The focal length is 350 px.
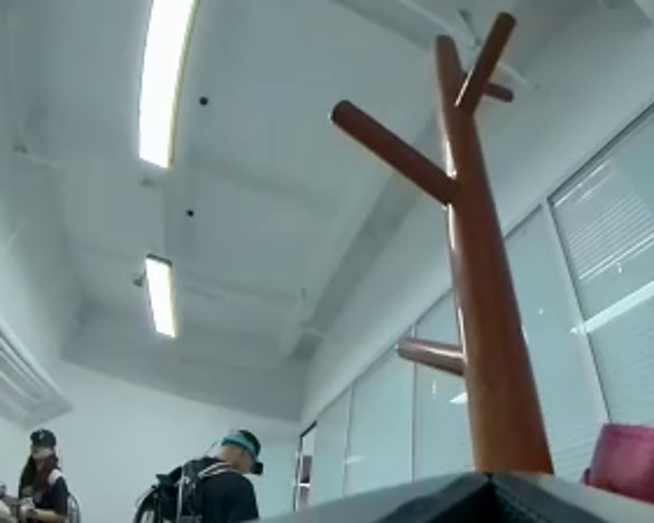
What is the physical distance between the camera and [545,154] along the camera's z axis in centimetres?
129.8

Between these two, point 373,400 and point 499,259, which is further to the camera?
point 373,400

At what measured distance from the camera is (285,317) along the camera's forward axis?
4.065m

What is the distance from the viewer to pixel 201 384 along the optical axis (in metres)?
4.306

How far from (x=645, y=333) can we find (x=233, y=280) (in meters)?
3.559

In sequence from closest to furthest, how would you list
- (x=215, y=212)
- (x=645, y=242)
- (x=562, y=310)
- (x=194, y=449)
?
(x=645, y=242) → (x=562, y=310) → (x=215, y=212) → (x=194, y=449)

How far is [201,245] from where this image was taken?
135.78 inches

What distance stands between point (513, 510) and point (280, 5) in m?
2.324

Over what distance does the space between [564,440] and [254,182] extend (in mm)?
2639

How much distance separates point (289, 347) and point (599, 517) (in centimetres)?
452.8

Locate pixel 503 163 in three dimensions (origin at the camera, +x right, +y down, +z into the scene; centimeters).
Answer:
(85.5, -53.0, 161.3)

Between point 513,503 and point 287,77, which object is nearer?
point 513,503

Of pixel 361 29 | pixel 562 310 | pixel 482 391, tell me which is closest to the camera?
pixel 482 391

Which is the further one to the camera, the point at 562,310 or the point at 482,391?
the point at 562,310

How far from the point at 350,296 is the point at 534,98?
8.393ft

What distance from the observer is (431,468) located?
4.526 ft

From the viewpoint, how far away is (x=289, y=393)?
14.697 ft

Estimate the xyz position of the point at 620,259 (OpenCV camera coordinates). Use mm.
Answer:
(839, -31, 781)

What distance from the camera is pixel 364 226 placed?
2.953 metres

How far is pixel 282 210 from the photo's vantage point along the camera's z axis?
2.975 m

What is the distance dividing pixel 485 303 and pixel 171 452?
4.540 m

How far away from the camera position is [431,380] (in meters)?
1.624

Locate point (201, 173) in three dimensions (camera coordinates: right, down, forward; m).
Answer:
(-0.971, -0.664, 2.852)
